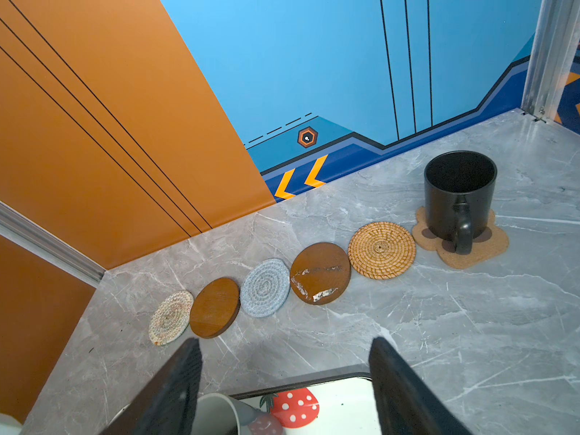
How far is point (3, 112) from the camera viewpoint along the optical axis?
0.456 m

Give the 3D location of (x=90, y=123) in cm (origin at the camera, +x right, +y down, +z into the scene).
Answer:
(-40.1, -17.6, 48.2)

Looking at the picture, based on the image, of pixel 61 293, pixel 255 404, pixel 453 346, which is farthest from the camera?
pixel 61 293

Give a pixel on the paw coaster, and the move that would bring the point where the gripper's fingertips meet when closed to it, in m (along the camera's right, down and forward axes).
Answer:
(484,252), offset (0.273, -0.002, 0.248)

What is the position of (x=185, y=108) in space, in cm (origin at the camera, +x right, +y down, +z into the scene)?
(-20.8, -20.3, 47.6)

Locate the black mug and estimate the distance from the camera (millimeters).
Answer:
[459, 196], 308 millimeters

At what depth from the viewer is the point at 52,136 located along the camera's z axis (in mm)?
493

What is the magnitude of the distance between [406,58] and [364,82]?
8.2 cm

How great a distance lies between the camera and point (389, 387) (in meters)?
0.080

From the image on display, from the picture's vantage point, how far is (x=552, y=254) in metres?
0.316

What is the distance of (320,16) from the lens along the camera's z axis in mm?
396

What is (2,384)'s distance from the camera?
19.97 inches

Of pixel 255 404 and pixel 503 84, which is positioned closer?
pixel 255 404

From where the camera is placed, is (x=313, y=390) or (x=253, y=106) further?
(x=253, y=106)

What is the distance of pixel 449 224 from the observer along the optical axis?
347 millimetres

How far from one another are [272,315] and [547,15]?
0.667 meters

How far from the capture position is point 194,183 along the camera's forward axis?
591 millimetres

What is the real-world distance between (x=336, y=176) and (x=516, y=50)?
1.301 ft

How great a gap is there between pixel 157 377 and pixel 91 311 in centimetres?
76.5
